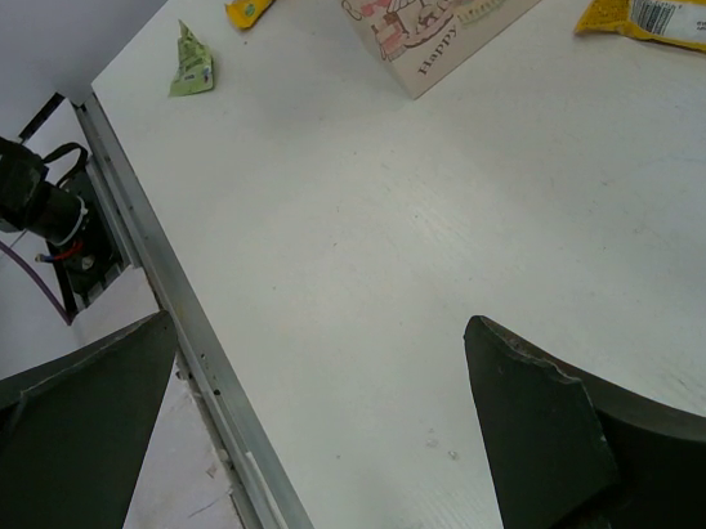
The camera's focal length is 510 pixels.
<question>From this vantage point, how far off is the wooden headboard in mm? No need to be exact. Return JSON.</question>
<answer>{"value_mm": null}</answer>
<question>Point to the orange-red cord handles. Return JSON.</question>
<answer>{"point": null}</answer>
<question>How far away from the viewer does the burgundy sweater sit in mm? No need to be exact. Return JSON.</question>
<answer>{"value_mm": null}</answer>
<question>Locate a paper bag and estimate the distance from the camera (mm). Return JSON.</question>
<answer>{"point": [443, 8], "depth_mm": 396}</answer>
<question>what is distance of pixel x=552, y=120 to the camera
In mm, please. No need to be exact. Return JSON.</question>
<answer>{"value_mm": 375}</answer>
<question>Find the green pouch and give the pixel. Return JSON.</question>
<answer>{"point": [192, 63]}</answer>
